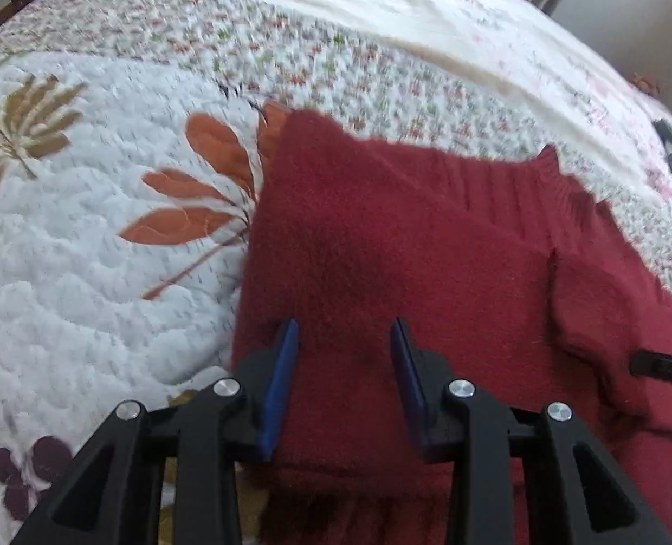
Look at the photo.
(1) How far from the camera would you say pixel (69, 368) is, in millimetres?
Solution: 94 millimetres.
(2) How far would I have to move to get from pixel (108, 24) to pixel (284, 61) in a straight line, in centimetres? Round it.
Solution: 18 centimetres.
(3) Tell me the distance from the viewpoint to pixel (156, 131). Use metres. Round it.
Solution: 0.15 metres.
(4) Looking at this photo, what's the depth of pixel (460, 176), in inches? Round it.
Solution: 8 inches.
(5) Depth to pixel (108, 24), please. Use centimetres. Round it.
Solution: 18 centimetres.
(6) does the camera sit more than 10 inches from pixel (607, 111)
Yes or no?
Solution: Yes.
